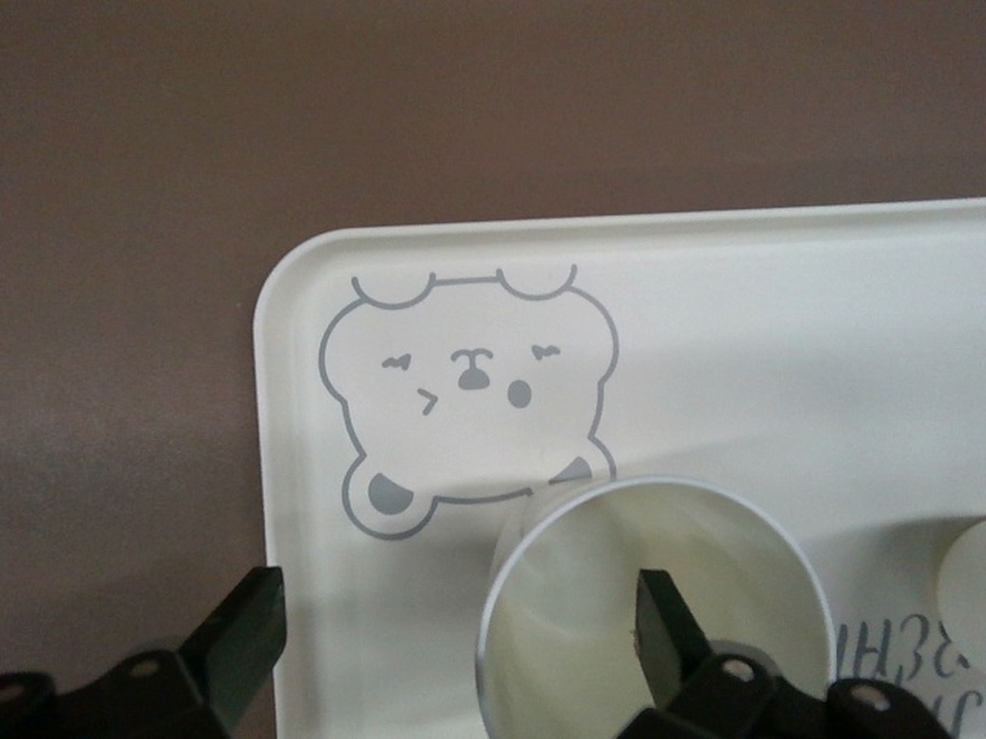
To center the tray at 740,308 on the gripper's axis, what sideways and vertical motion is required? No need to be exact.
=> Right by 10 centimetres, up by 8 centimetres.
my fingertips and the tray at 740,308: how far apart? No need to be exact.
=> 14 centimetres.
